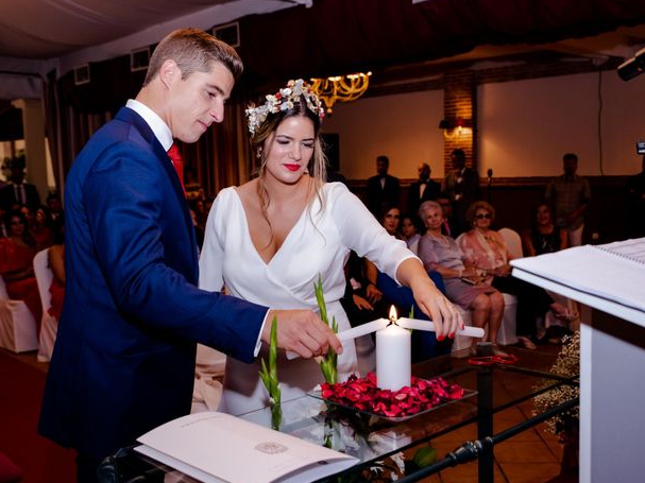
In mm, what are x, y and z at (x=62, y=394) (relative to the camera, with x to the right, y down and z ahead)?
(-609, 358, 1600)

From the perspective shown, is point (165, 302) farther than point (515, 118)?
No

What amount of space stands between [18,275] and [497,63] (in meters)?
9.08

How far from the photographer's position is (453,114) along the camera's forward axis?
1324 centimetres

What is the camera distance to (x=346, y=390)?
4.81ft

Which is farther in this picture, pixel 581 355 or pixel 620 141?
pixel 620 141

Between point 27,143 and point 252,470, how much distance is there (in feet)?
45.4

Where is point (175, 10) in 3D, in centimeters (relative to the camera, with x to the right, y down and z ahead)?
(-171, -270, 799)

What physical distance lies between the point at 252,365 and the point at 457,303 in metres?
4.11

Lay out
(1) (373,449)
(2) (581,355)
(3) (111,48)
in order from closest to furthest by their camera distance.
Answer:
(2) (581,355)
(1) (373,449)
(3) (111,48)

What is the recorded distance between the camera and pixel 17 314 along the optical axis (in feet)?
22.4

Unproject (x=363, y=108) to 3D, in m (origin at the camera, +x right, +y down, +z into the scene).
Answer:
(0.92, -2.96, 15.35)

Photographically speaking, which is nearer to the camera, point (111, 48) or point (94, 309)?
point (94, 309)

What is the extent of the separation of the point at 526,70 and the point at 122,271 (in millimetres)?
12048

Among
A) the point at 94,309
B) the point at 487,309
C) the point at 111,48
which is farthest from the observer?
the point at 111,48

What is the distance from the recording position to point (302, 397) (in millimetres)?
1523

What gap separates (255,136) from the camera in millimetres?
2387

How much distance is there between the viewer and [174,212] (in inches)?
60.6

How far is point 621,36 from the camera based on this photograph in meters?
8.94

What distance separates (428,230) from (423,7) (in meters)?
2.00

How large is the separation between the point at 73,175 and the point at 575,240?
10.0 meters

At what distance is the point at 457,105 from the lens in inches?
518

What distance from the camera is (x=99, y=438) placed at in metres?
1.53
